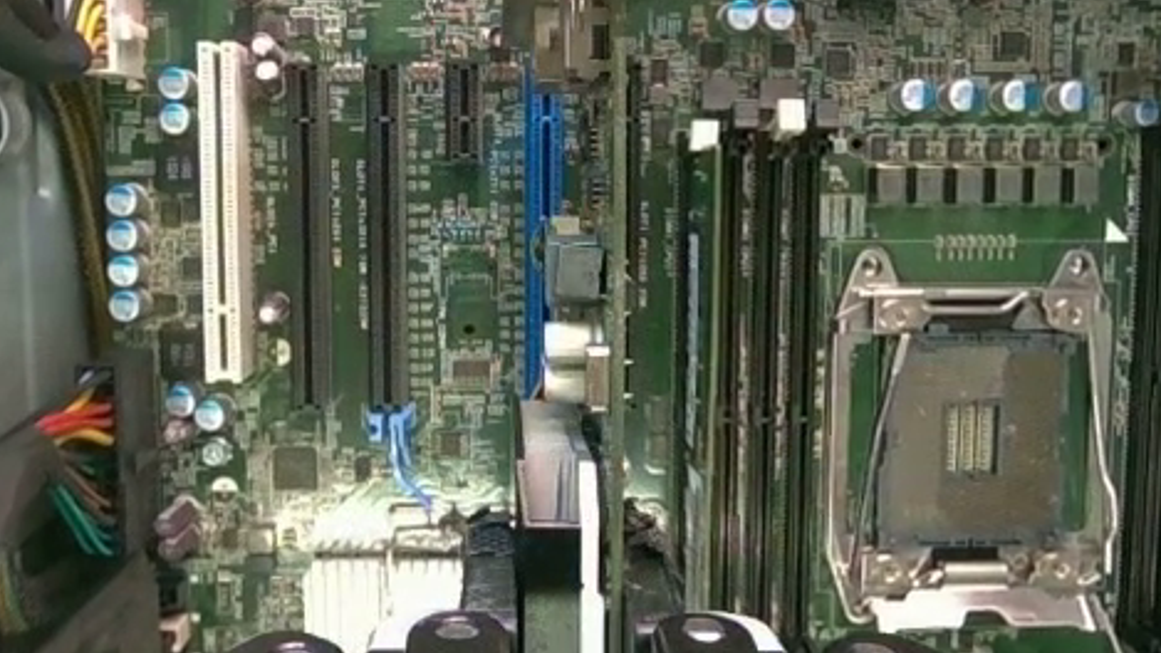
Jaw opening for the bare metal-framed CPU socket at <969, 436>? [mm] ~75 mm
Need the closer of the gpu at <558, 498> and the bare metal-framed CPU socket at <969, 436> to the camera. The gpu
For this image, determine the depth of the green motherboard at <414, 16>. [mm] ~253 mm
